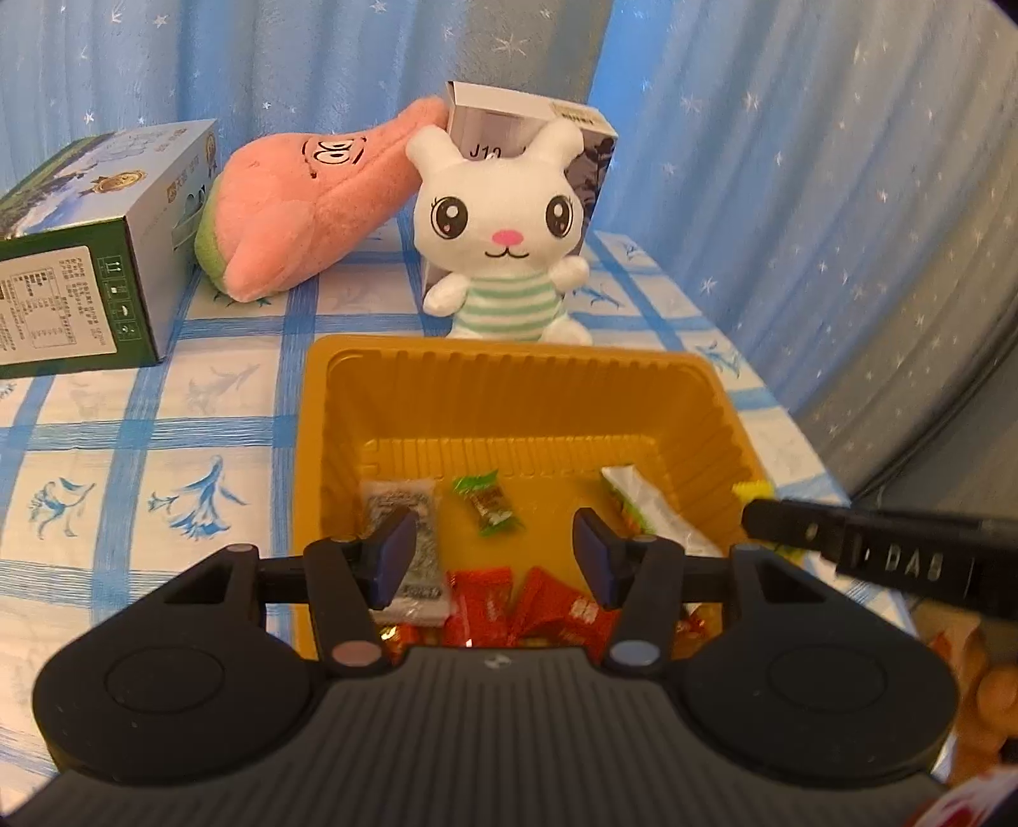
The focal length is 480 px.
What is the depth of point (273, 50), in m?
0.41
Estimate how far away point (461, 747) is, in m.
0.04
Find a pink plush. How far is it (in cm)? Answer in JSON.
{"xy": [299, 210], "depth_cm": 31.5}
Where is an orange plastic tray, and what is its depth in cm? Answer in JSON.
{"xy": [509, 382], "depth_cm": 29.2}
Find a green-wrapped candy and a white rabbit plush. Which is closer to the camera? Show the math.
Green-wrapped candy: pixel (487, 503), depth ≈ 26.9 cm
White rabbit plush: pixel (503, 242), depth ≈ 30.2 cm
Depths: 26.9 < 30.2
Closer: green-wrapped candy
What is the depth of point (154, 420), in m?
0.27
